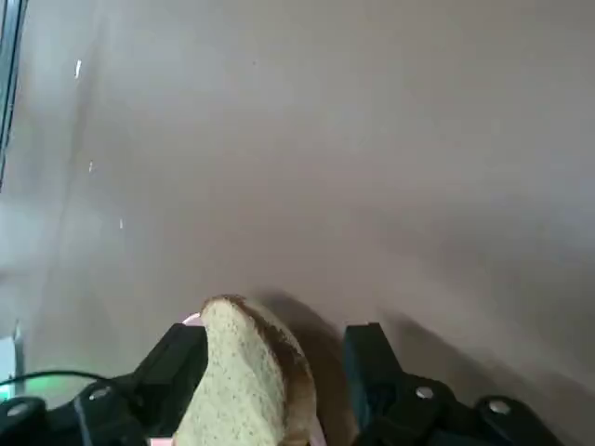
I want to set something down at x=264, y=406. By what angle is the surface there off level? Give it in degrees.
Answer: 1
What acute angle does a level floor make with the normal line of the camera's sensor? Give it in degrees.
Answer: 46
